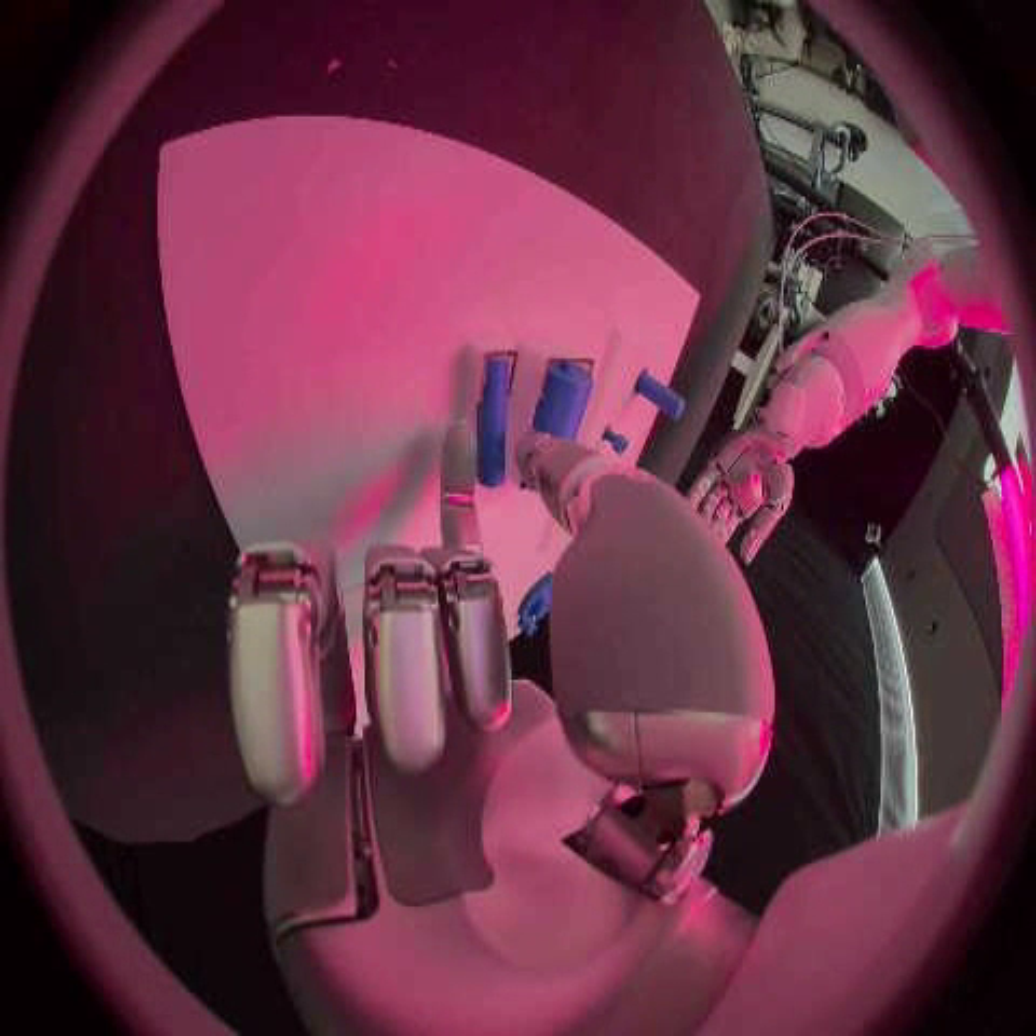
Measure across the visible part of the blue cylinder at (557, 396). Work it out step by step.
Actual size ≈ 2.4 cm
Opposite edges: (542, 392), (585, 405)
Size in pixels = √((585 - 542)² + (405 - 392)²) = 45 px
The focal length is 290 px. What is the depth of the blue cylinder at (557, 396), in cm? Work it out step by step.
Distance = focal length × actual size / size in pixels = 290 × 2.4 / 45 = 15.5 cm
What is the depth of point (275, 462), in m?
0.090
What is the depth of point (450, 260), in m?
0.097
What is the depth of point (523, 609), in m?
0.320
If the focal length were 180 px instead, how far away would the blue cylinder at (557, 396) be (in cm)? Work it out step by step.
Distance = focal length × actual size / size in pixels = 180 × 2.4 / 45 = 9.6 cm
